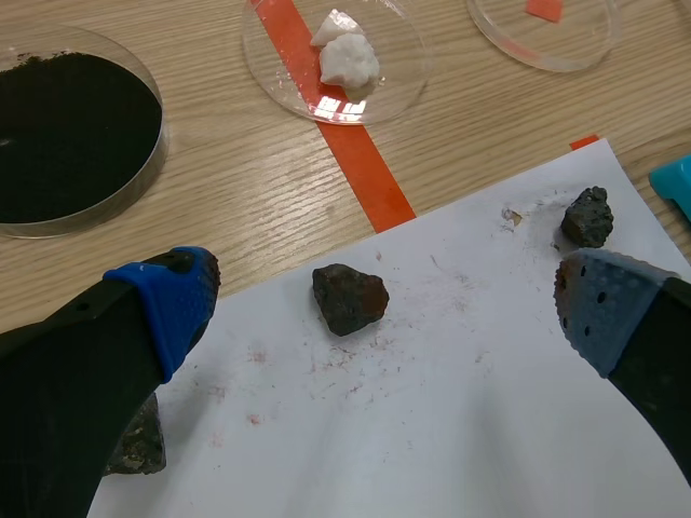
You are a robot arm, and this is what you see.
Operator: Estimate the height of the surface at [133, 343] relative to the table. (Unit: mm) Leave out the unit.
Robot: 69
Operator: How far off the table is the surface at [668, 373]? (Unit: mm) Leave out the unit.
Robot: 86
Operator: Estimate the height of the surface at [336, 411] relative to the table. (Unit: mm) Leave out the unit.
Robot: 0
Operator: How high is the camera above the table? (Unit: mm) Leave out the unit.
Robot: 157
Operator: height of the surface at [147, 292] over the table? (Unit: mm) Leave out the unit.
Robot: 72
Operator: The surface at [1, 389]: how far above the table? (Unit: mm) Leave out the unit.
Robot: 91
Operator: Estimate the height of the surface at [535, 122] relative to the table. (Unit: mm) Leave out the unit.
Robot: 0
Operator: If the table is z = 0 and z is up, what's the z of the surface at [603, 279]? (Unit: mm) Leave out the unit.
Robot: 80
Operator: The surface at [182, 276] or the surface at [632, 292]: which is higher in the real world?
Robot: surface at [632, 292]
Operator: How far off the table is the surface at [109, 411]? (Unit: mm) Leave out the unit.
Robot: 69
